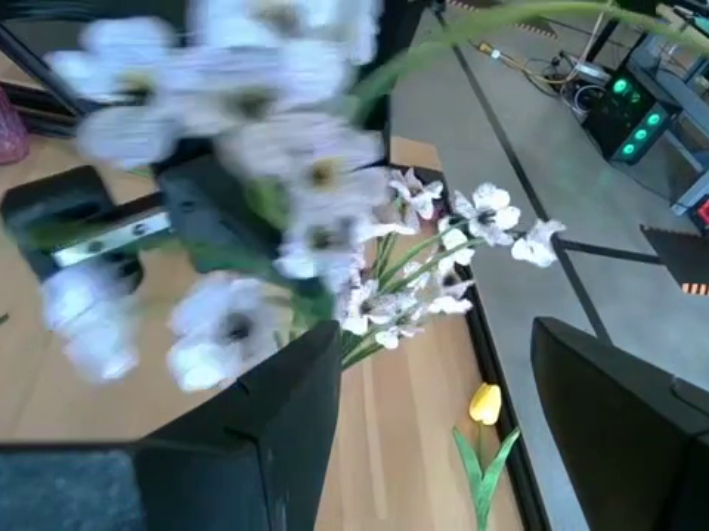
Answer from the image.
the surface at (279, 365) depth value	3.2 inches
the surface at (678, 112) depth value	118.4 inches
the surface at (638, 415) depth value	2.6 inches
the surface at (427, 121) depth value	111.6 inches
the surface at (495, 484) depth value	19.8 inches
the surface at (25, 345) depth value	19.0 inches
